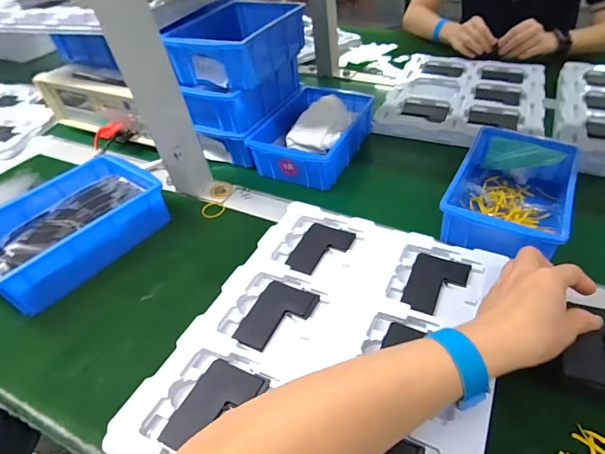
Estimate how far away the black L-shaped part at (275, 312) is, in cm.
38.7
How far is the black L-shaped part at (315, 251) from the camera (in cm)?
45.2
